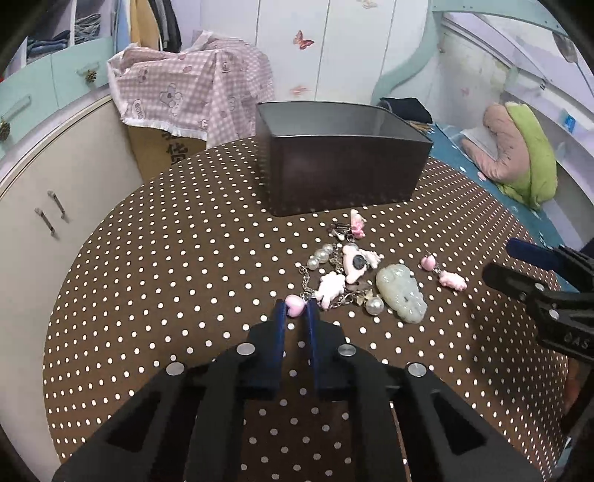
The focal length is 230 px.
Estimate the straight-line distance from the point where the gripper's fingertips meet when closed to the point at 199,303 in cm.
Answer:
6.1

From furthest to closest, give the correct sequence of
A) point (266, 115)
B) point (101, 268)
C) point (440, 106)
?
1. point (440, 106)
2. point (266, 115)
3. point (101, 268)

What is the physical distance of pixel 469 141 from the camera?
1.04m

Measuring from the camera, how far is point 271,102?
186mm

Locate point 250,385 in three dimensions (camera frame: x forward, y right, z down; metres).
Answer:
(0.061, -0.015, 0.042)

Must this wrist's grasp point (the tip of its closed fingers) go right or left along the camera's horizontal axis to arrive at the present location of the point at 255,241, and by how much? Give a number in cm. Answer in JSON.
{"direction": "left", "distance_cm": 3.0}

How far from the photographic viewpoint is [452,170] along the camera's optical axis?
28.3 centimetres

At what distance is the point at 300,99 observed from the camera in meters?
1.27

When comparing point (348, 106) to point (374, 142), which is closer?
point (374, 142)

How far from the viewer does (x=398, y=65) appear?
3.370 ft

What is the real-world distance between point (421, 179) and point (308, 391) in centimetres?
26.1

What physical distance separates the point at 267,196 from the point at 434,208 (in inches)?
6.81

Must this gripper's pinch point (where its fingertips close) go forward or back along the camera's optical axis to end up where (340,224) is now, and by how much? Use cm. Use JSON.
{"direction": "forward", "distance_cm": 4.9}

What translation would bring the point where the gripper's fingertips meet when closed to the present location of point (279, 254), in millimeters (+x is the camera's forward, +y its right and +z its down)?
(29, -13, -31)

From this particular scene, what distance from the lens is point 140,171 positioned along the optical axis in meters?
0.83

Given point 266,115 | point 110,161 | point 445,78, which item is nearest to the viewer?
point 266,115

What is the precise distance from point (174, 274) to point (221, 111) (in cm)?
67.3

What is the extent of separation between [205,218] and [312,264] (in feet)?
0.32

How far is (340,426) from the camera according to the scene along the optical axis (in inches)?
3.56

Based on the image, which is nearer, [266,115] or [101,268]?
[101,268]

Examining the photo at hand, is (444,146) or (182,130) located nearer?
(182,130)

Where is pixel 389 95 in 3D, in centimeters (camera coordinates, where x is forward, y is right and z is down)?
(120.2, 61.2, -102.7)

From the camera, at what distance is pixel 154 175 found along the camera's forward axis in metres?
0.85

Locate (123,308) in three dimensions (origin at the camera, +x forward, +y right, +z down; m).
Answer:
(0.120, -0.119, 0.041)

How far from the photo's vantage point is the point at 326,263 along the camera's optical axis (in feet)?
0.51

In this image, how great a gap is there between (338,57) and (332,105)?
4.441ft

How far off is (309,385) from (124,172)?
40.34 inches
